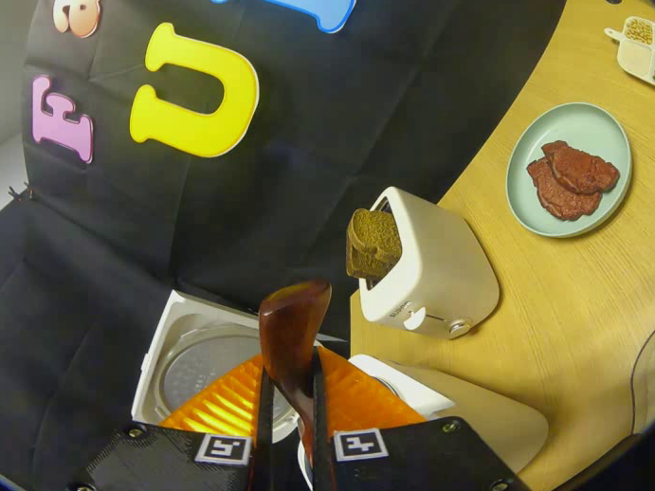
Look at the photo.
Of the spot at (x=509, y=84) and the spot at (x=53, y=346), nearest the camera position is the spot at (x=509, y=84).
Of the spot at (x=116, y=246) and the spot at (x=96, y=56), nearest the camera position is the spot at (x=96, y=56).
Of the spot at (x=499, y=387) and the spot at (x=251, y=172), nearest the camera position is the spot at (x=499, y=387).
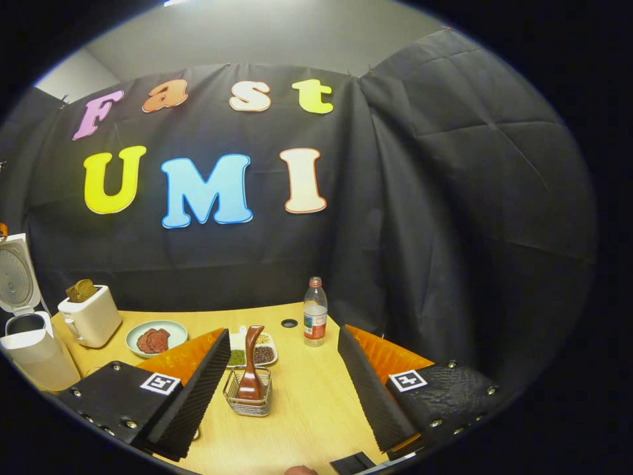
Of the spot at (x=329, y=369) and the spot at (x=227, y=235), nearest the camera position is the spot at (x=329, y=369).
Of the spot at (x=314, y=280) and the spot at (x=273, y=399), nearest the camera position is the spot at (x=273, y=399).
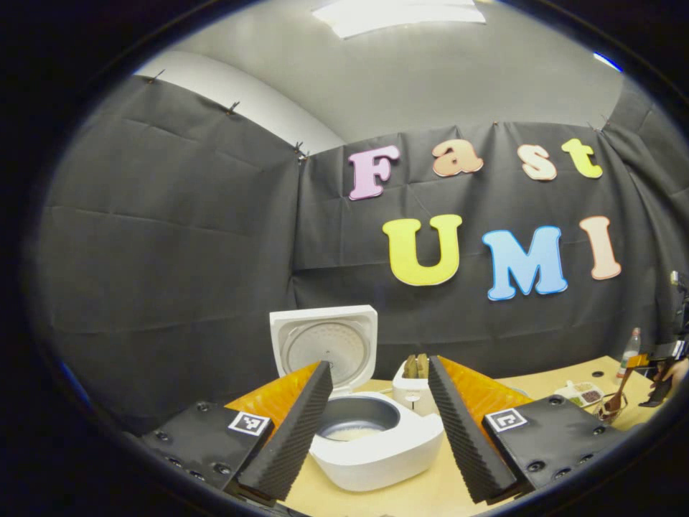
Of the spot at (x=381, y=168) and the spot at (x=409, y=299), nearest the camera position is the spot at (x=409, y=299).
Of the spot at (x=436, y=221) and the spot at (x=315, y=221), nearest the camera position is the spot at (x=436, y=221).
